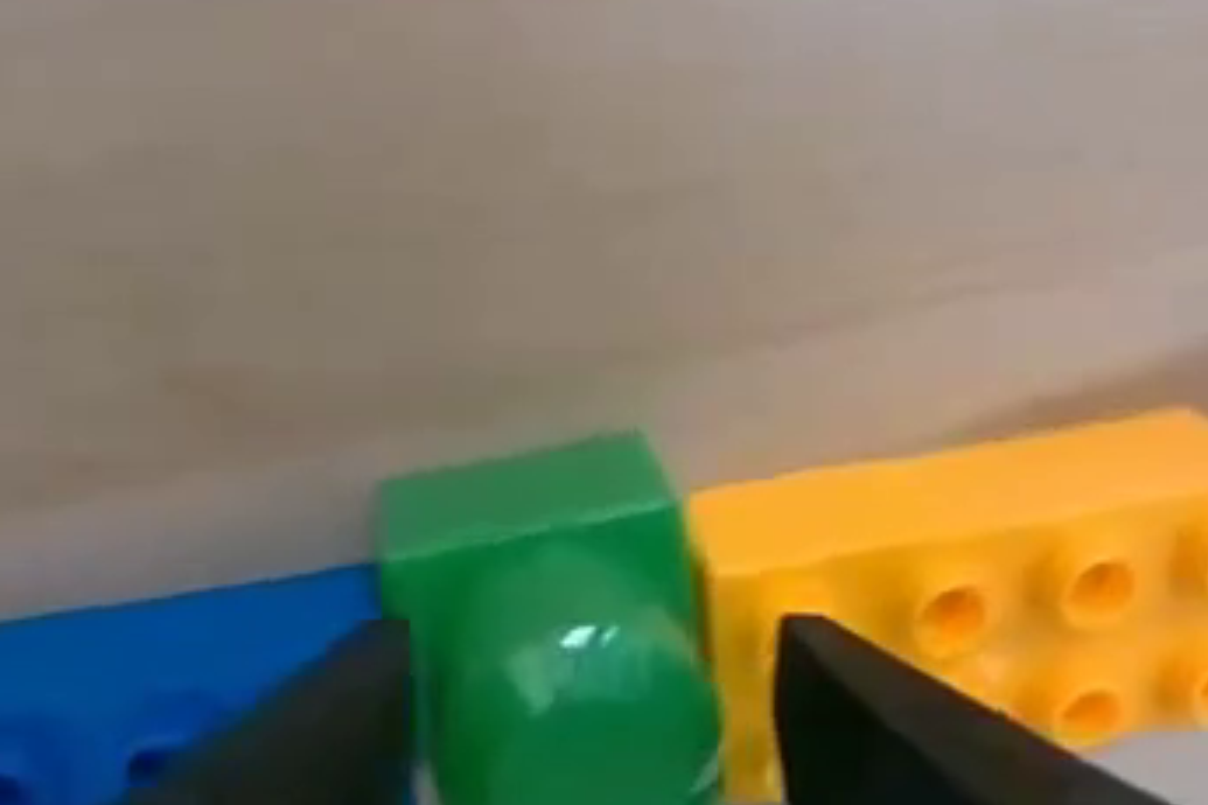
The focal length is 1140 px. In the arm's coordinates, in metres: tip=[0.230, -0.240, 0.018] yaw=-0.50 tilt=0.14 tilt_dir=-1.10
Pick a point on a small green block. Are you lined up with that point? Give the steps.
Small green block: pixel (565, 754)
Where the gripper would land: (605, 673)
Error right in the image ~ -0.006 m
Error up in the image ~ 0.001 m
Image right, in the arm's axes = (cos(yaw), sin(yaw)) = (cos(-0.50), sin(-0.50)) = (0.878, -0.479)
Image up, in the arm's axes = (-sin(yaw), cos(yaw)) = (0.479, 0.878)
Move = error right * image right + error up * image up = -0.006 * (0.878, -0.479) + 0.001 * (0.479, 0.878) = (-0.005, 0.004) m
Goal = tip + move = (0.230, -0.240) + (-0.005, 0.004) = (0.225, -0.236) m
Length of the move = sqrt((-0.005)**2 + 0.004**2) = 0.006 m
Lined up (within 0.02 m)? 0.006 < 0.02, so yes
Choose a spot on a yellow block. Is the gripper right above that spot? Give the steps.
Yellow block: pixel (1020, 586)
Where the gripper would land: (605, 673)
Error right in the image ~ 0.044 m
Error up in the image ~ 0.003 m
Image right, in the arm's axes = (cos(yaw), sin(yaw)) = (cos(-0.50), sin(-0.50)) = (0.878, -0.479)
Image up, in the arm's axes = (-sin(yaw), cos(yaw)) = (0.479, 0.878)
Move = error right * image right + error up * image up = 0.044 * (0.878, -0.479) + 0.003 * (0.479, 0.878) = (0.040, -0.018) m
Goal = tip + move = (0.230, -0.240) + (0.040, -0.018) = (0.270, -0.258) m
Length of the move = sqrt(0.040**2 + (-0.018)**2) = 0.044 m
Lined up (within 0.02 m)? 0.044 >= 0.02, so no
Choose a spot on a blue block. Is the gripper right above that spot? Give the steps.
Blue block: pixel (43, 754)
Where the gripper would land: (605, 673)
Error right in the image ~ -0.054 m
Error up in the image ~ -0.007 m
Image right, in the arm's axes = (cos(yaw), sin(yaw)) = (cos(-0.50), sin(-0.50)) = (0.878, -0.479)
Image up, in the arm's axes = (-sin(yaw), cos(yaw)) = (0.479, 0.878)
Move = error right * image right + error up * image up = -0.054 * (0.878, -0.479) + (-0.007) * (0.479, 0.878) = (-0.051, 0.020) m
Goal = tip + move = (0.230, -0.240) + (-0.051, 0.020) = (0.179, -0.220) m
Length of the move = sqrt((-0.051)**2 + 0.020**2) = 0.055 m
Lined up (within 0.02 m)? 0.055 >= 0.02, so no
